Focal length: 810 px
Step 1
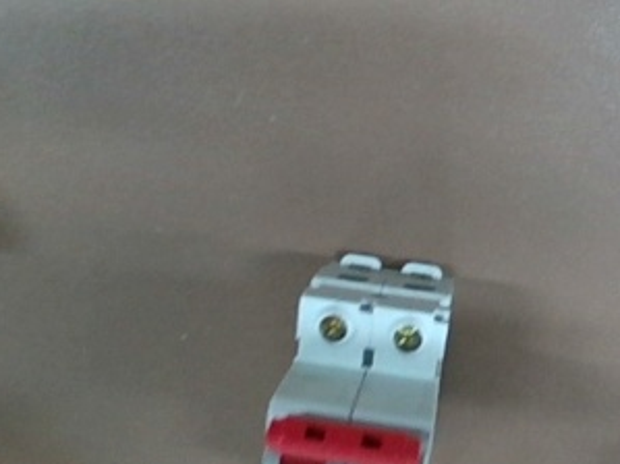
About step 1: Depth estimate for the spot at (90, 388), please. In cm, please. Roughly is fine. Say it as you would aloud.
Twenty-five centimetres
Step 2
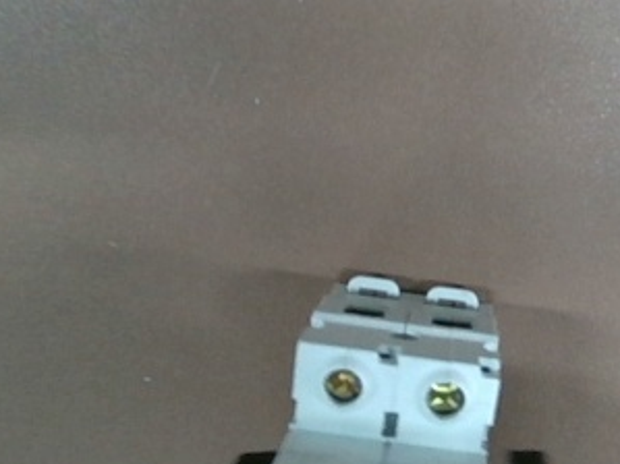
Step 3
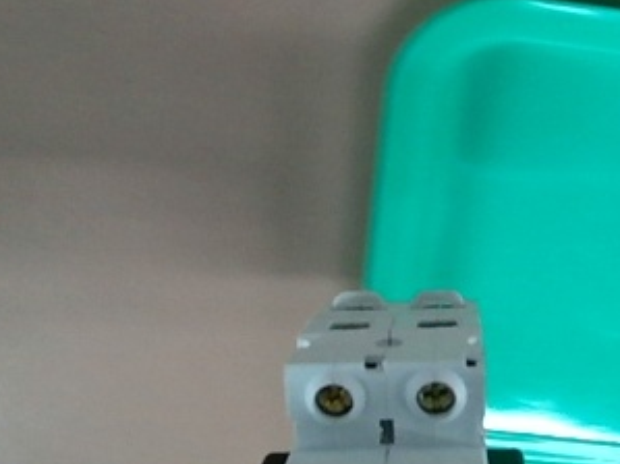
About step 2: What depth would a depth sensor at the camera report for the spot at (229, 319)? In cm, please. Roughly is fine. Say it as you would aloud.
Nineteen centimetres
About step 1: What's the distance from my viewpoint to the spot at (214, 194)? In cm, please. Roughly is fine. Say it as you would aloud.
Twenty-three centimetres
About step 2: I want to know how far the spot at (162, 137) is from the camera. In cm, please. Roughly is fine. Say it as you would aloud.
Eighteen centimetres
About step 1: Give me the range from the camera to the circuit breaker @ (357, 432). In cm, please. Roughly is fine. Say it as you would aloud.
Seventeen centimetres
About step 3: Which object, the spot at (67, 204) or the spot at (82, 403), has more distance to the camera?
The spot at (82, 403)
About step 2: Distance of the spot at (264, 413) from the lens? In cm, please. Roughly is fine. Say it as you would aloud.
Nineteen centimetres
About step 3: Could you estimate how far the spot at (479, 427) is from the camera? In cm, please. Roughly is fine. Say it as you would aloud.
Fifteen centimetres
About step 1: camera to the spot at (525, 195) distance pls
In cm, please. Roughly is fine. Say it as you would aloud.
Twenty-one centimetres
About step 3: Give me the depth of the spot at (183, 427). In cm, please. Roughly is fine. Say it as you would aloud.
Forty centimetres
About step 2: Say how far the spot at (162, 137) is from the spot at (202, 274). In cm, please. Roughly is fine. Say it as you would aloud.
Three centimetres
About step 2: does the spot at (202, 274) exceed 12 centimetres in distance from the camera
Yes
